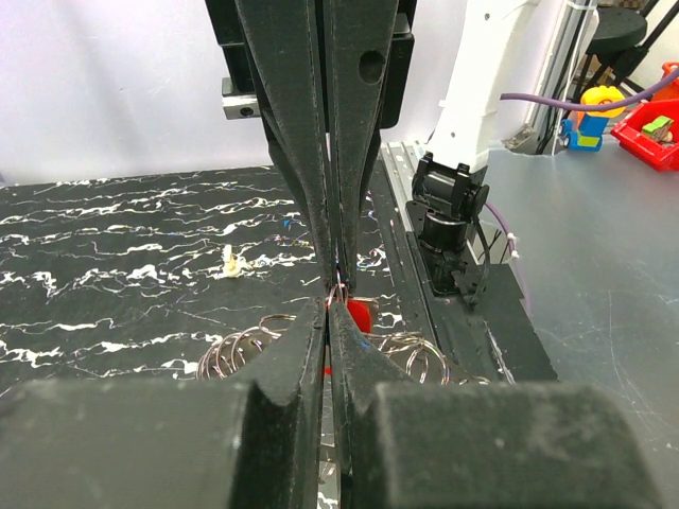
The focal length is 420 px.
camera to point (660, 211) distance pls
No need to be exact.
656 mm
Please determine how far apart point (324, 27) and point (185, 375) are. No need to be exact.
436 mm
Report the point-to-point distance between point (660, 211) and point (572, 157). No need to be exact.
180 mm
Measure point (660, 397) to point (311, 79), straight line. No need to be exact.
511 mm
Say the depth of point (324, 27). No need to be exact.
123 mm
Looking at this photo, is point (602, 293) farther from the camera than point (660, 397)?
Yes
